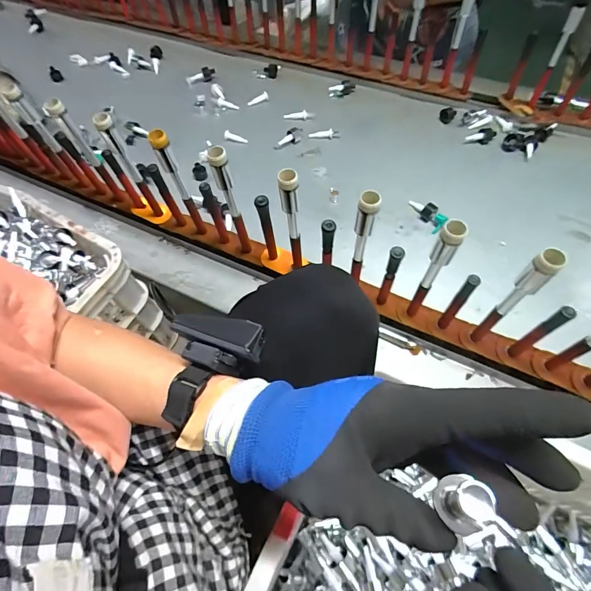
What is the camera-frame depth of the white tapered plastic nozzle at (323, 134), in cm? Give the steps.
Edge pixels: (310, 138), (338, 132)
True size across the view ≈ 7.0 cm
Size in the image = √((338 − 310)² + (138 − 132)²) = 29 px
Focal length ≈ 350 px
Depth = focal length × true size / size in the image = 350 × 7.0 / 29 = 84.5 cm
